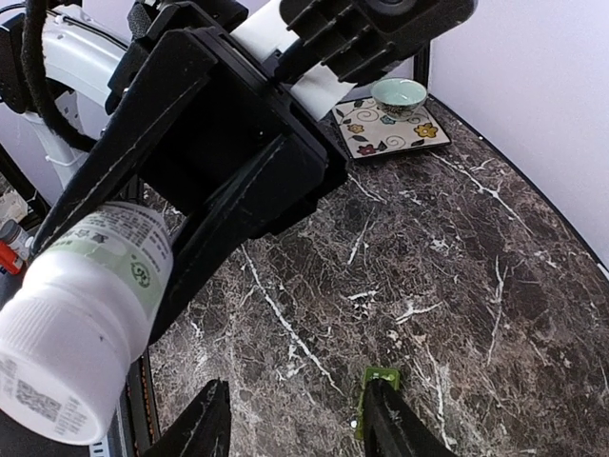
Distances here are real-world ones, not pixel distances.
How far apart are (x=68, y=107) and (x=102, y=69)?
0.16 m

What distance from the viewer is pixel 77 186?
0.06m

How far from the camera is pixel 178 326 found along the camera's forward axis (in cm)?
44.2

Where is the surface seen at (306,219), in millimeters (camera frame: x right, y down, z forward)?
(18, -16, 530)

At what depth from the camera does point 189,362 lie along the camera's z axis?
1.330 ft

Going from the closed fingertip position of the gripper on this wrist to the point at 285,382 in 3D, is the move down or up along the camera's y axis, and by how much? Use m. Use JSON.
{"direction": "down", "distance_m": 0.136}

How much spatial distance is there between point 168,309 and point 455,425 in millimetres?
377

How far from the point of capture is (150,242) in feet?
0.21

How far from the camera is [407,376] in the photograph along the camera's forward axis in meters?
0.35

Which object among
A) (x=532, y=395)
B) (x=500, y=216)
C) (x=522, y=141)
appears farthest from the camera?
(x=522, y=141)

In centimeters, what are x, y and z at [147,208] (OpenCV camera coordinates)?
(-3.5, -0.5, 7.3)

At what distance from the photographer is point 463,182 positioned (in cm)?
52.6

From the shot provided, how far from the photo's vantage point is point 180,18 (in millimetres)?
102

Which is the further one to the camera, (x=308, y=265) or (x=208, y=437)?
(x=308, y=265)

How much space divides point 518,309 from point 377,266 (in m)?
0.22

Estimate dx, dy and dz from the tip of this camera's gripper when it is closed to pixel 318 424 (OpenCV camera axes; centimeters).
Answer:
(2.6, 17.5, 24.1)

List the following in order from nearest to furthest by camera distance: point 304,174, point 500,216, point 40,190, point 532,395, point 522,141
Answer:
point 304,174
point 532,395
point 500,216
point 522,141
point 40,190

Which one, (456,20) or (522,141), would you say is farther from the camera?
(522,141)

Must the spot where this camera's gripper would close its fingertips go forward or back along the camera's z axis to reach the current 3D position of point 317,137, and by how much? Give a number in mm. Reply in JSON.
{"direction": "forward", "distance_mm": 36}

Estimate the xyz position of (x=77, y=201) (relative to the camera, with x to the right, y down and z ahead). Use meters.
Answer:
(-0.049, -0.006, 0.062)

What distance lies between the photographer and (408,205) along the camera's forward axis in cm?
51.5

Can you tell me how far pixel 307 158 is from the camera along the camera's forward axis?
0.11m

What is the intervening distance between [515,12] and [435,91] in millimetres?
345

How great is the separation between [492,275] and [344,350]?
0.24 meters

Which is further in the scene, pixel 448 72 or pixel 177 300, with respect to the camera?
pixel 448 72

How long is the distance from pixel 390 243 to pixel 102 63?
429mm

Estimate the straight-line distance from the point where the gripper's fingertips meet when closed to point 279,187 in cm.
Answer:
6.5
